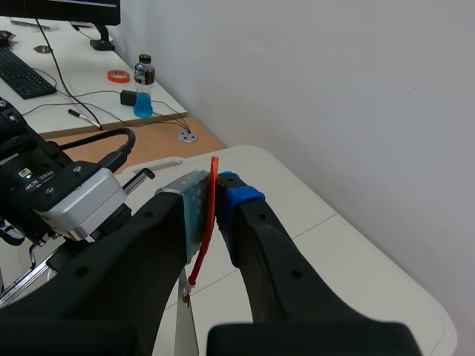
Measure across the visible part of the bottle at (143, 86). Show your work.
Actual size ≈ 22.3 cm
Edge pixels: (143, 117), (145, 54)
Size in pixels = √((145 - 143)² + (117 - 54)²) = 63 px
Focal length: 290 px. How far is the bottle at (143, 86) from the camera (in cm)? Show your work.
Depth = focal length × actual size / size in pixels = 290 × 22.3 / 63 = 102.7 cm
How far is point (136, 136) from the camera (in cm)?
99.3
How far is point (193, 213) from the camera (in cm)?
10.9
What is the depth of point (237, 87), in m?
0.926
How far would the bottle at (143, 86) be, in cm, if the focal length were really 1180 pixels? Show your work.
Depth = focal length × actual size / size in pixels = 1180 × 22.3 / 63 = 417.7 cm
